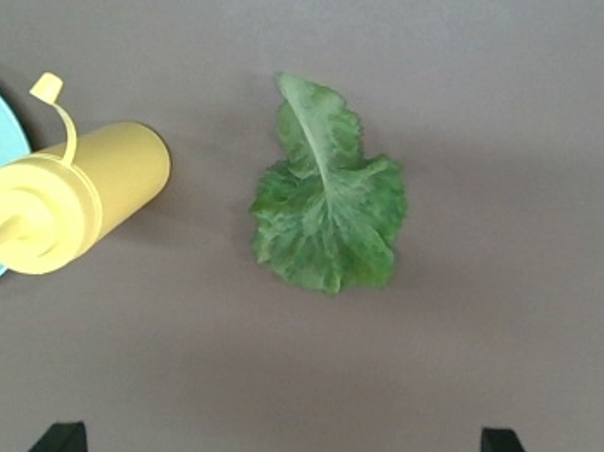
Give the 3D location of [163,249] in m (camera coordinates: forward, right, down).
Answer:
(0.536, -0.109, 0.018)

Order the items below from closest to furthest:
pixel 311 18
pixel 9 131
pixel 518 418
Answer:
pixel 311 18 → pixel 9 131 → pixel 518 418

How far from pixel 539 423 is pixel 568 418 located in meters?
0.02

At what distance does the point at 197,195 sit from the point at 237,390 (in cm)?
16.9

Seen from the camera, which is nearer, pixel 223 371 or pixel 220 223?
pixel 220 223

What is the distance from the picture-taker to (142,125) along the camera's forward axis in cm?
50.9

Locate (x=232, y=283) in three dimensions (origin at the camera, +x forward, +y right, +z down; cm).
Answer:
(53.9, -5.5, 4.6)

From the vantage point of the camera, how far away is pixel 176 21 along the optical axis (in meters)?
0.48

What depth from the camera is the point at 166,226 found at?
53.1cm

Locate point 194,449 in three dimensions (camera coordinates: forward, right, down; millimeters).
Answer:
(585, -92, 192)

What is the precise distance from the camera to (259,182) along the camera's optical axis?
51.3cm

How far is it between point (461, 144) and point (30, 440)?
446mm

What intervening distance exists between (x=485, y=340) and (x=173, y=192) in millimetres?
273

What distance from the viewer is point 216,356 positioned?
1.831 ft

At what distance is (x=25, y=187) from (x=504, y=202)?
331 millimetres

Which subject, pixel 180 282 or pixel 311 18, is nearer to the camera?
pixel 311 18

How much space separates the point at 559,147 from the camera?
1.587 ft

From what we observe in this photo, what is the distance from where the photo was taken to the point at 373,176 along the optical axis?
487mm

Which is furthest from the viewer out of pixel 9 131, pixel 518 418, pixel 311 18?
pixel 518 418

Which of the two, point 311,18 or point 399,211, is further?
point 399,211

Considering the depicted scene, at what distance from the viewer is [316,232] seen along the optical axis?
50.4 cm

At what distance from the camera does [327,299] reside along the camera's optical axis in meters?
0.54

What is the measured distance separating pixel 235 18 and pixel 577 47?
0.25m
